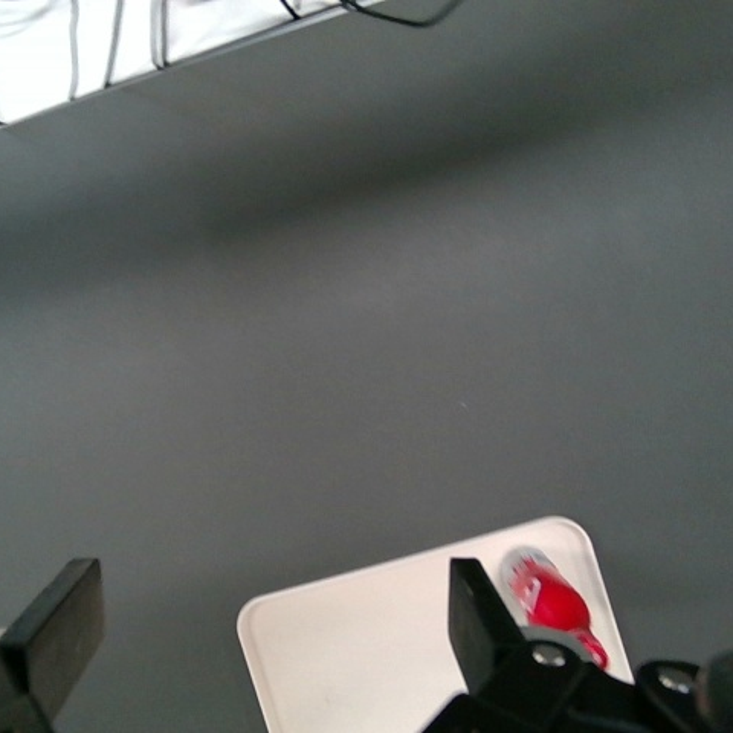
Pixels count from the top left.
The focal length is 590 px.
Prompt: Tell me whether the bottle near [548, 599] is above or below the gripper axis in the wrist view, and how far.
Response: down 195 mm

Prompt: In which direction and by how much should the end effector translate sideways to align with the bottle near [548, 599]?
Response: right 220 mm

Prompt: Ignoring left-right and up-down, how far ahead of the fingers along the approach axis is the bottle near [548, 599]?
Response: 336 mm

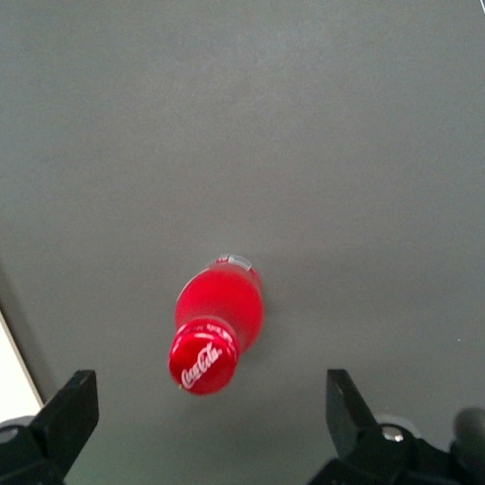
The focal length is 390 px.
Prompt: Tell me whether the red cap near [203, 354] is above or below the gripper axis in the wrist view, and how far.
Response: up 11 mm

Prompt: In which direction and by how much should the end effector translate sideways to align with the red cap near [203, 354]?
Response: left 1 mm

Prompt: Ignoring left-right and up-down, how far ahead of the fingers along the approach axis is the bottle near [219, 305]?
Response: 36 mm

